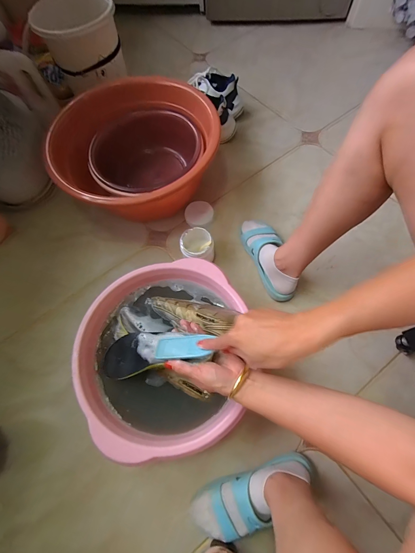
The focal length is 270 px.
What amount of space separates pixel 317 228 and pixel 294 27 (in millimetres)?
1143

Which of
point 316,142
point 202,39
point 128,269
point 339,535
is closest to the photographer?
point 339,535

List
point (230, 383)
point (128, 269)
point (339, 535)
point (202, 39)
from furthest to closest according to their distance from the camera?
point (202, 39), point (128, 269), point (230, 383), point (339, 535)

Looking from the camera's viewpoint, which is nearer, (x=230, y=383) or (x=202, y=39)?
(x=230, y=383)

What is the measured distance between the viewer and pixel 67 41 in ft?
2.544

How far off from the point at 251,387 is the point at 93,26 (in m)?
1.032

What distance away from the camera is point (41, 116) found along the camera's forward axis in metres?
0.876

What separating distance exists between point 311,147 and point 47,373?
1013 mm

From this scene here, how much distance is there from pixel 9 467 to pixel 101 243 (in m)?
0.559

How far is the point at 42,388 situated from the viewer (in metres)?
0.647

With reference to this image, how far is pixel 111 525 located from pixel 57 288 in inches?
22.50

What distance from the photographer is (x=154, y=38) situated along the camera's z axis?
112.7cm

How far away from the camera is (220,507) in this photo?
48.4 cm

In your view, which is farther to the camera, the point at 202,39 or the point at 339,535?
the point at 202,39

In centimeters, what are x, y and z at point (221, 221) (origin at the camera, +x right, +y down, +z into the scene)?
(4.2, -16.1, 77.7)

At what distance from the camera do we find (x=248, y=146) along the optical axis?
2.881ft

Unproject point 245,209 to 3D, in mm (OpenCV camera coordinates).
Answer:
(112, -199, 788)

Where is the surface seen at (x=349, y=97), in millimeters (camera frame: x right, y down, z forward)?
(513, -649, 965)

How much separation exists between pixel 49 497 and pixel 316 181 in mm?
1010

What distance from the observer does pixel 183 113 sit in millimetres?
794

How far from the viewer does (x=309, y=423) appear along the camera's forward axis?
327mm

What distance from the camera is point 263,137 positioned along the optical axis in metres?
0.899

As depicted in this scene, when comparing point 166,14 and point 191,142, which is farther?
point 166,14
